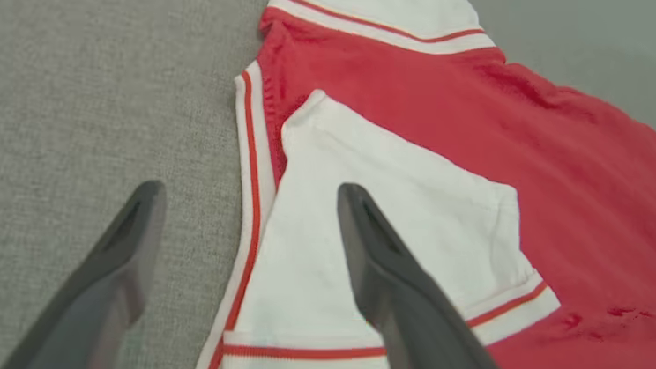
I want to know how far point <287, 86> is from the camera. 21.5cm
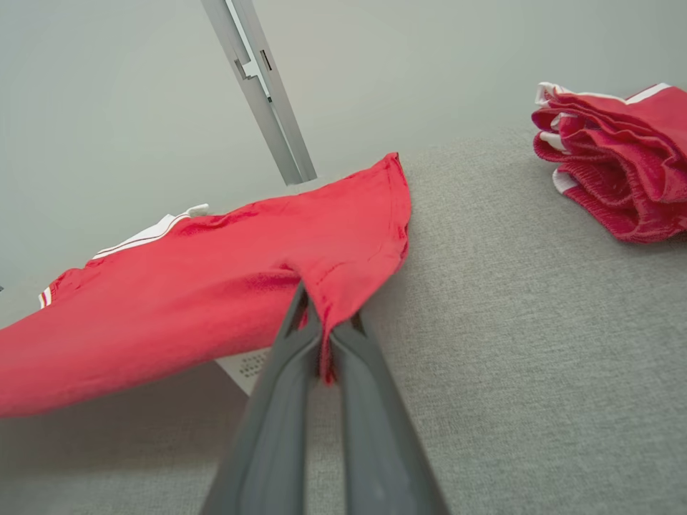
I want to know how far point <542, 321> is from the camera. 20.1cm
